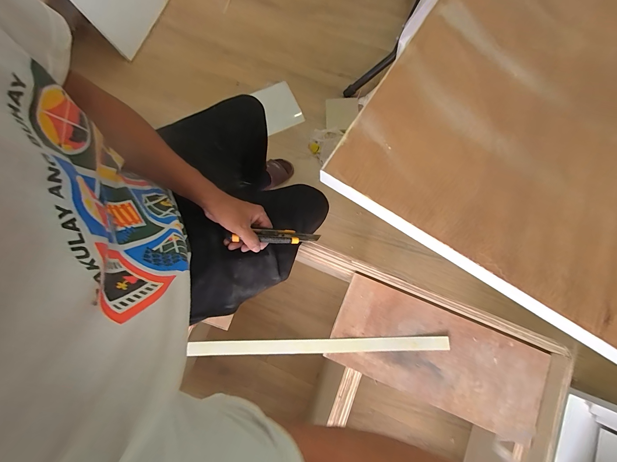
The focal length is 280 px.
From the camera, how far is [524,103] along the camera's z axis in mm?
221

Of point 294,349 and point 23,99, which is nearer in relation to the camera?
point 23,99

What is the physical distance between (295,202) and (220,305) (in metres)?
0.253

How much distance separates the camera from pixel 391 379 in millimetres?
608

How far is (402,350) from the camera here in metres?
0.622

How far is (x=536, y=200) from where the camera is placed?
0.204 meters

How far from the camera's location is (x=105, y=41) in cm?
116.3

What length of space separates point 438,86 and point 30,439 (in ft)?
1.099

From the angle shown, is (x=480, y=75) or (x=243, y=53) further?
(x=243, y=53)

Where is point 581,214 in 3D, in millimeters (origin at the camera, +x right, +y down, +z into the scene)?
(195, -11, 200)

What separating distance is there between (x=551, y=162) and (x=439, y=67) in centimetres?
11.3

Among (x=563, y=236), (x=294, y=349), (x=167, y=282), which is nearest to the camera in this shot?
(x=563, y=236)

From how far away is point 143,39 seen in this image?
125.0 centimetres

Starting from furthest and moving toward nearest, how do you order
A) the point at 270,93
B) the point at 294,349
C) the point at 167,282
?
the point at 270,93
the point at 294,349
the point at 167,282

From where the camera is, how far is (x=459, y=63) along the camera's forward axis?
0.230m

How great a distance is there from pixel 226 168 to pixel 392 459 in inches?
21.35

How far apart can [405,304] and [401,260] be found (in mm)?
460

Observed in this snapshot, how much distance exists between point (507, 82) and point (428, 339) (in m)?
0.548

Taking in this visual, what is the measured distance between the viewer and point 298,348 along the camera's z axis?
2.045ft

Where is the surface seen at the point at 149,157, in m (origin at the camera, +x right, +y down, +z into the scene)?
(-0.241, -0.111, 0.426)

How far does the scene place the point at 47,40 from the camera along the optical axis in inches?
11.24

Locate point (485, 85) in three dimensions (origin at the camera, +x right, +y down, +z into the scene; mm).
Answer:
(142, -117, 225)

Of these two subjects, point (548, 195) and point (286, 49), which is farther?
point (286, 49)
